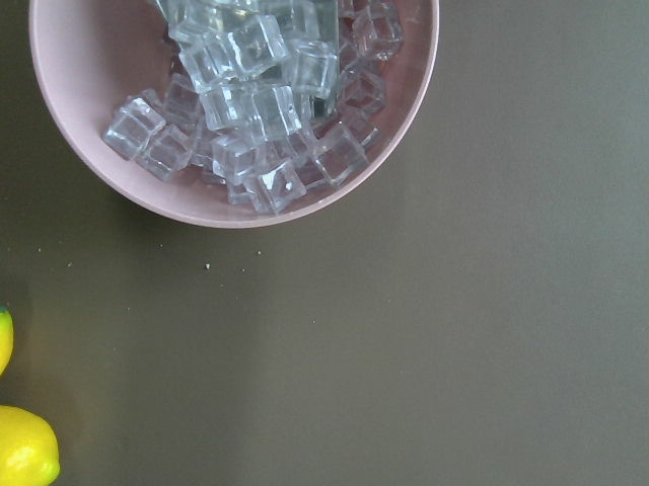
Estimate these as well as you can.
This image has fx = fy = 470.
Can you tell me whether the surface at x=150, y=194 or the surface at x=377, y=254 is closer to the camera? surface at x=150, y=194
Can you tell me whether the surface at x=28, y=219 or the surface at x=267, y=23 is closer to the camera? surface at x=267, y=23
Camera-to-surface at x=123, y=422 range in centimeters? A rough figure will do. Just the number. 34
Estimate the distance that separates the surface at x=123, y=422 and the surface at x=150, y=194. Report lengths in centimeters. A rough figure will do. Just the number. 19
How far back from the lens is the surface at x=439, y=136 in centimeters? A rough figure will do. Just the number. 32
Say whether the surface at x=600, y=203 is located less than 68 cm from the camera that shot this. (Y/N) Y
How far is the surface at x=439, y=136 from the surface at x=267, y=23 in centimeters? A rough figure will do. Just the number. 15
